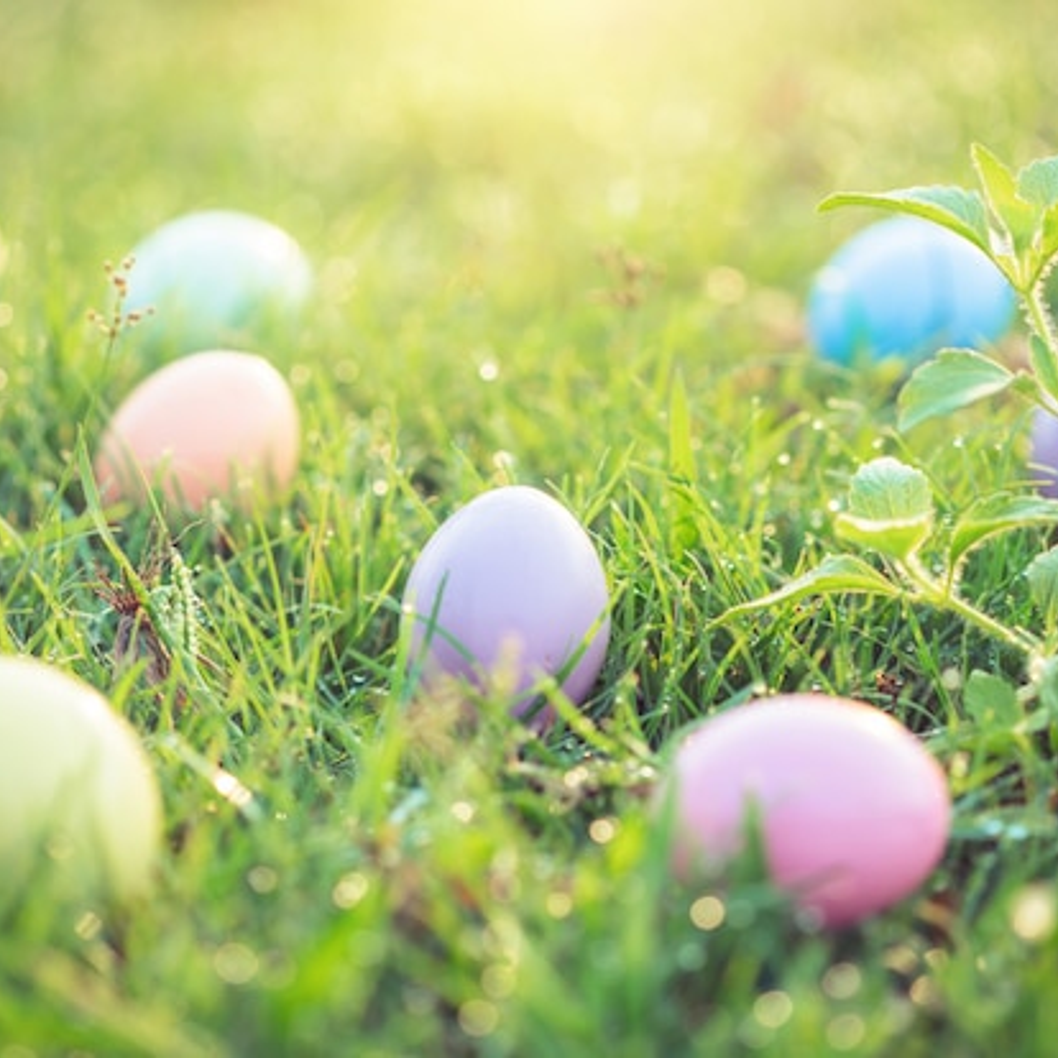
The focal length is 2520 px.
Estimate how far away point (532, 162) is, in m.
0.986
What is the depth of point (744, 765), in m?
0.464
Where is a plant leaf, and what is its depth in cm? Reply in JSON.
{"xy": [826, 583], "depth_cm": 52.3}
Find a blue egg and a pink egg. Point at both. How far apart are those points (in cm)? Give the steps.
Blue egg: pixel (905, 295), depth ≈ 72.6 cm
Pink egg: pixel (811, 801), depth ≈ 46.0 cm
Offset across the image ≈ 13.3 cm
Depth offset = 72.6 - 46.0 = 26.6 cm
Distance = √(offset across the image² + depth offset²) = √(13.3² + 26.6²) = 29.7 cm
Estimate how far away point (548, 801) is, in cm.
50.3
